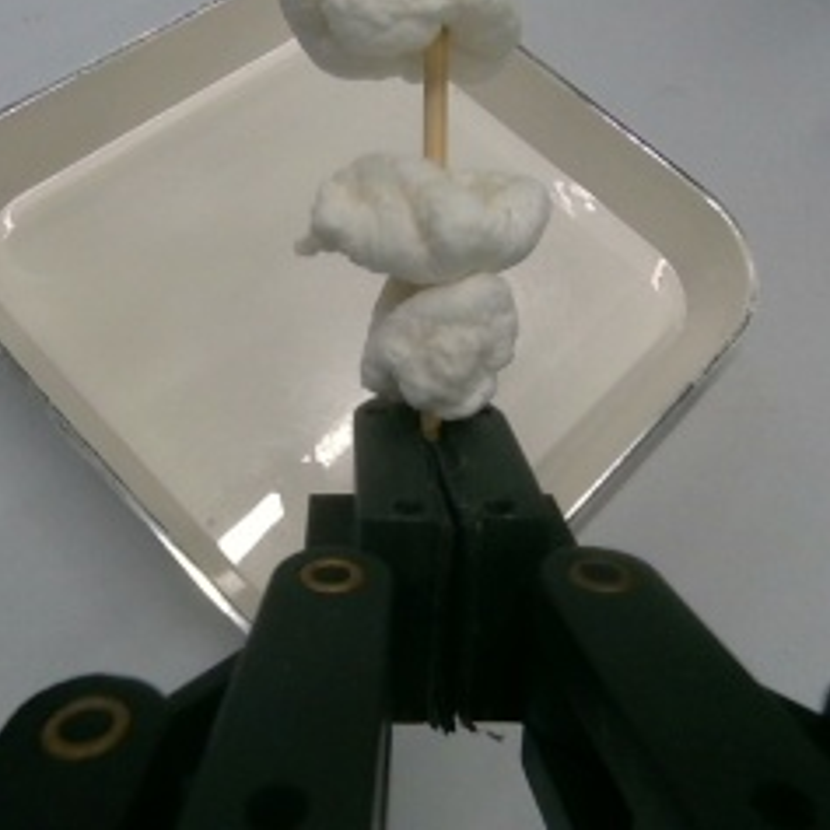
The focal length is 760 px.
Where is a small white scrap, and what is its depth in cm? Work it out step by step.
Pixel: (365, 33)
Endpoints: (295, 35), (520, 35)
Span in pixels = 520 - 295 = 225 px
Physical span ≈ 2.9 cm
Distance = focal length · physical span / span in pixels = 760 · 2.9 / 225 = 9.8 cm
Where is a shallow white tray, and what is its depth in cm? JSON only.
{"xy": [113, 204], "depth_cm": 18.5}
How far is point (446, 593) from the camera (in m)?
0.083
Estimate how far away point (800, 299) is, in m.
0.200
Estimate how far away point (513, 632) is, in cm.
8.0
